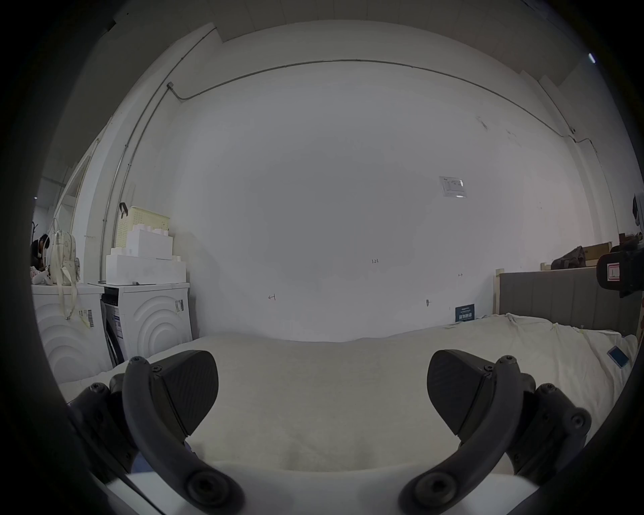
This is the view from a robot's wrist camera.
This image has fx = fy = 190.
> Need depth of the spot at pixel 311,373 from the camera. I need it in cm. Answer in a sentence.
In this image, the depth of the spot at pixel 311,373 is roughly 64.5 cm.
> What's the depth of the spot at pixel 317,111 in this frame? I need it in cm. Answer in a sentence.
In this image, the depth of the spot at pixel 317,111 is roughly 126.0 cm.
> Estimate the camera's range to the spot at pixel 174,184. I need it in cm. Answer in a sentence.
The camera sees the spot at pixel 174,184 at a depth of 132.2 cm.
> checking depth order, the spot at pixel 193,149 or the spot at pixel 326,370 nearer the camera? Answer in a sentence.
Looking at the spot at pixel 193,149 and the spot at pixel 326,370, what sits nearer the lens is the spot at pixel 326,370.
